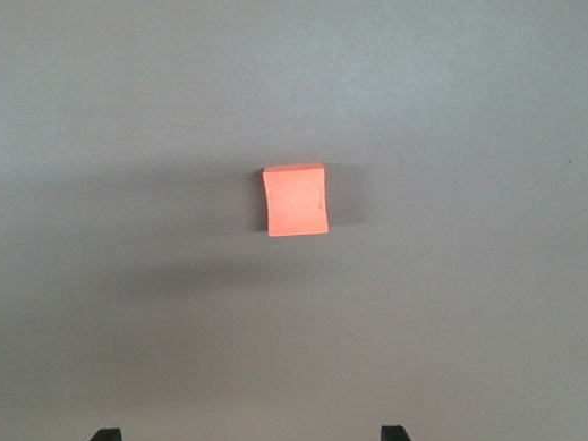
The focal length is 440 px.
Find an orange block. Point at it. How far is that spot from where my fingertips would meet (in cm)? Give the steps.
Where the fingertips would meet: at (252, 433), depth: about 16.4 cm
Orange block: at (295, 186), depth: about 43.1 cm
Forward = object depth - fingertip depth = 43.1 - 16.4 = 26.7 cm
Right of the fingertips: about 2.4 cm
Down from the fingertips: about -14.6 cm
Total distance = sqrt(forward^2 + right^2 + down^2) = sqrt(26.7^2 + 2.4^2 + (-14.6)^2) = 30.5 cm
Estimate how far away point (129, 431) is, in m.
0.59
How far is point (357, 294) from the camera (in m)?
0.52
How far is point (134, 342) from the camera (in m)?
0.55
